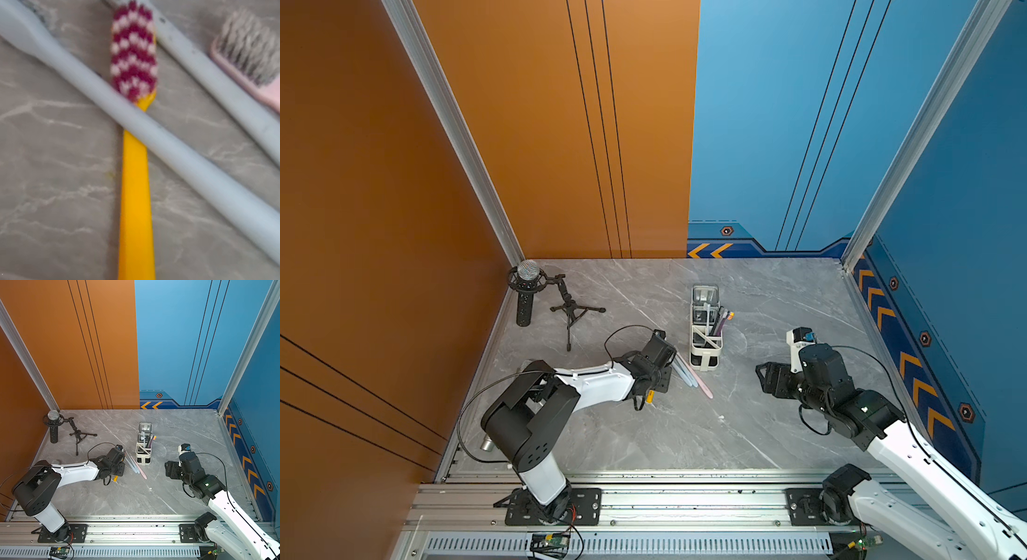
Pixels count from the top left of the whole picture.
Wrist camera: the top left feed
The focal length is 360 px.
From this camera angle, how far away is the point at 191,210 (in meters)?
0.105

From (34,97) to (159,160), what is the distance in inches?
1.62

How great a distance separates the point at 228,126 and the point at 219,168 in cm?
1.2

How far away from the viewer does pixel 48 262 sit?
3.97 inches

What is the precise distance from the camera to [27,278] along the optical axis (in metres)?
0.100

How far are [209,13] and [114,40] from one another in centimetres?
3.7

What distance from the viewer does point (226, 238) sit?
103 mm

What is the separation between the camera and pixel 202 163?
0.103 metres

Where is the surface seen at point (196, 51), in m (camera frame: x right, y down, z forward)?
(0.016, -0.024, 0.110)

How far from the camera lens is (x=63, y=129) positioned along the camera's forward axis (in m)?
0.109

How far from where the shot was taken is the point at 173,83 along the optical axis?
0.112m

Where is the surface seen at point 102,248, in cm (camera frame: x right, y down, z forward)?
(-1.1, 3.0, 10.2)

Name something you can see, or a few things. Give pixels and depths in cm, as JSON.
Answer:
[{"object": "yellow toothbrush", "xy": [136, 232], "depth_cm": 9.8}, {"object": "pale blue toothbrush", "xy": [252, 215], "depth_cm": 10.0}]

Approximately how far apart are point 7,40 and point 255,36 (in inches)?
2.80

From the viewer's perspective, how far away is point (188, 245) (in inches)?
4.04
